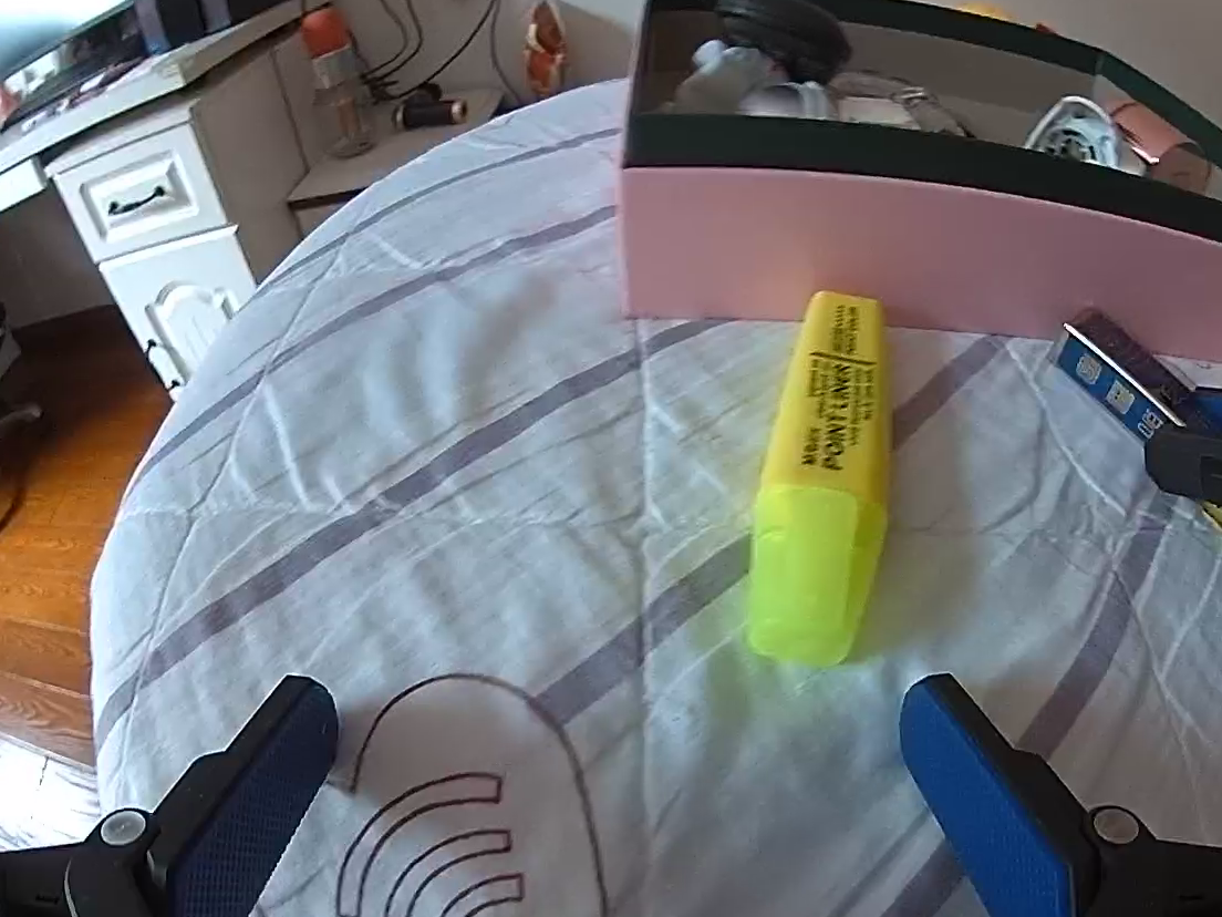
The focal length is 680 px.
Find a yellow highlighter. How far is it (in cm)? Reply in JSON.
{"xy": [822, 487], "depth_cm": 12.3}
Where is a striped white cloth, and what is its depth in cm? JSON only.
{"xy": [619, 902], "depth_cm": 9.0}
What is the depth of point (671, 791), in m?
0.102
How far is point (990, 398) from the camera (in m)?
0.159
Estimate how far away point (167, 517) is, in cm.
14.4
